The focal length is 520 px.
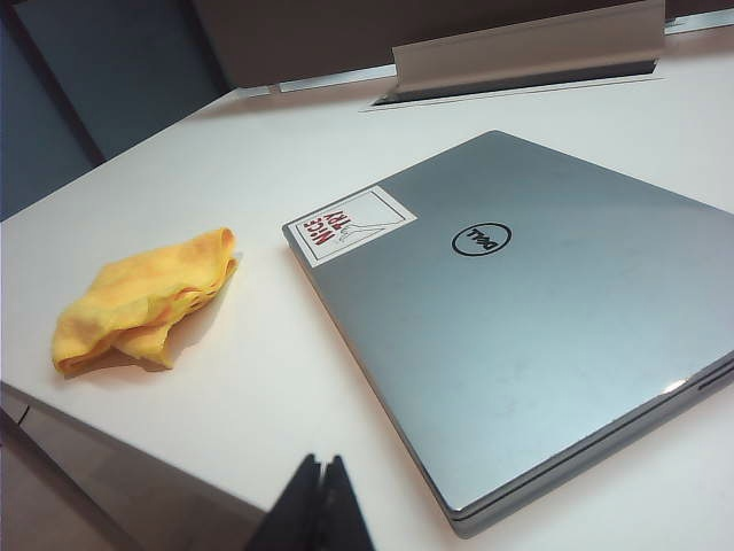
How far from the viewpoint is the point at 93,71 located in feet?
6.11

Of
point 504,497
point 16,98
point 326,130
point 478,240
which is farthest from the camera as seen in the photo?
point 16,98

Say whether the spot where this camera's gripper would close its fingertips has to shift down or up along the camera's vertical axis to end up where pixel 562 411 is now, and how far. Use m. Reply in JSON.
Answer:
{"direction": "down", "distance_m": 0.022}

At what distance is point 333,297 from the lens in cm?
35.1

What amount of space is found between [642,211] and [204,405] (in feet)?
0.98

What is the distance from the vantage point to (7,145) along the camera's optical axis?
1.61 m

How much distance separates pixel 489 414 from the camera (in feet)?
0.78

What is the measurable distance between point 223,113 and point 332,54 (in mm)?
264

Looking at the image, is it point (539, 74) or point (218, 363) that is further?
point (539, 74)

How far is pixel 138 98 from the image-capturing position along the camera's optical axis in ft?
6.66

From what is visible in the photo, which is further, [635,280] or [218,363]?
[218,363]

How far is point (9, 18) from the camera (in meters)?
1.61

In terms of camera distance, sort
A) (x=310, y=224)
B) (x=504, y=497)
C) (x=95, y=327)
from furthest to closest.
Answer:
(x=310, y=224) > (x=95, y=327) > (x=504, y=497)

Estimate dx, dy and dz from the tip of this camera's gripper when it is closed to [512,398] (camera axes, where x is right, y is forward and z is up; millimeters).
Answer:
(72, 144, -20)

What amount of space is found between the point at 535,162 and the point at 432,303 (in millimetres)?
182

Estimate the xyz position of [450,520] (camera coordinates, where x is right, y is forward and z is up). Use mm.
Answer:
(31, 212, -100)

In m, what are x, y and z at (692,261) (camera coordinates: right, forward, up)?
(0.169, 0.279, 0.007)

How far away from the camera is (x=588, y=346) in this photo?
0.825 ft

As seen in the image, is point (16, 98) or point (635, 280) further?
point (16, 98)

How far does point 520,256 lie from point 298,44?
2.467ft

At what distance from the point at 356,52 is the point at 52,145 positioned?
1352 millimetres

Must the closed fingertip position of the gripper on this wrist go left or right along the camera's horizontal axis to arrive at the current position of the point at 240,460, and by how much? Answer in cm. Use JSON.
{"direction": "left", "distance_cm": 6.3}

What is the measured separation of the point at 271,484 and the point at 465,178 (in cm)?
28.5

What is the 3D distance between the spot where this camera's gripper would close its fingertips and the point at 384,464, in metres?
0.17

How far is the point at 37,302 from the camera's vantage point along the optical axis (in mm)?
537

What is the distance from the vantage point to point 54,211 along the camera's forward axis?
2.621ft

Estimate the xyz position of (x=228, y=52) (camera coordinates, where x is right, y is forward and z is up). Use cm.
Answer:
(-28.3, 102.3, 43.2)
